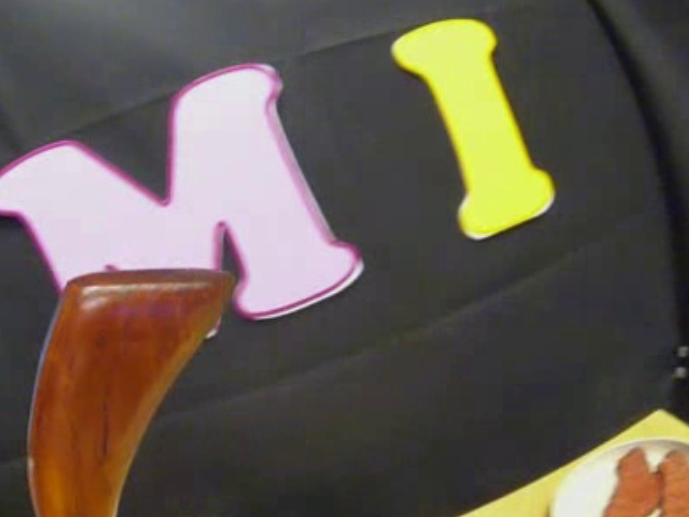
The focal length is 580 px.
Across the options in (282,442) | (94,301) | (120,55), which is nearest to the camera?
(94,301)

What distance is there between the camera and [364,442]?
70.7cm

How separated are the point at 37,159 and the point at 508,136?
61.6cm

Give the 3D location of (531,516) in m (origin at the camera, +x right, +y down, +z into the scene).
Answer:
(0.262, 0.320, 0.596)

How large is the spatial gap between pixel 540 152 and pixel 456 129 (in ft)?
0.487

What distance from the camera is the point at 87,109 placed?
1.903 feet

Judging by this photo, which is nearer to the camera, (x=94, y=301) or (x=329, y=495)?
(x=94, y=301)

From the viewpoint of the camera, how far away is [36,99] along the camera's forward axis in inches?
22.01

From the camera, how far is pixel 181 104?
24.27 inches

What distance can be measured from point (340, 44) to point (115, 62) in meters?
0.280

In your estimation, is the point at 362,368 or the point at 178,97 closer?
the point at 178,97

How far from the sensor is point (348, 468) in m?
0.703

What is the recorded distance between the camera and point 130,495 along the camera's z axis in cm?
60.9

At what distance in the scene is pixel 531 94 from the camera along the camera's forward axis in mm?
776

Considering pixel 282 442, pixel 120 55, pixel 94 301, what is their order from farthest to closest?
pixel 282 442 > pixel 120 55 > pixel 94 301

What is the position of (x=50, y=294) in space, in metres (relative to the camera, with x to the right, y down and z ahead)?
(-0.326, 0.045, 0.570)

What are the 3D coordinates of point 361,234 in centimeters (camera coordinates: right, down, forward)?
(2.1, -3.2, 69.0)

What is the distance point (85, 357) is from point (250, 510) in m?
0.673

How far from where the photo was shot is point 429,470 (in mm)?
744

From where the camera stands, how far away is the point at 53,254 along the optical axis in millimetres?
570

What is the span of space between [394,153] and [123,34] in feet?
1.187

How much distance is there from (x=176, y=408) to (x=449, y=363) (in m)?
0.359
